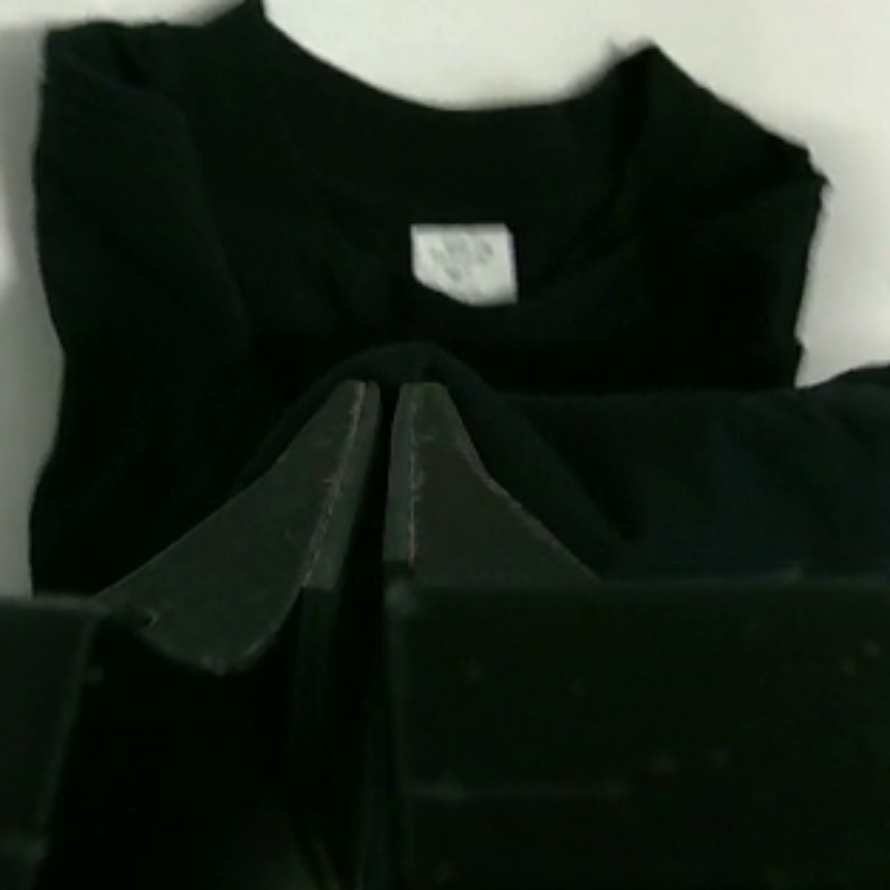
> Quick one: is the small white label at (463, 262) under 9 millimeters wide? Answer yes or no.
no
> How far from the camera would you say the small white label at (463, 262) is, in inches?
Depth: 11.4 inches.
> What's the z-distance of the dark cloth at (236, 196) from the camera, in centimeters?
Looks like 25.2 centimeters.
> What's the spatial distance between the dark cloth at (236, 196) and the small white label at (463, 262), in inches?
approx 2.6 inches
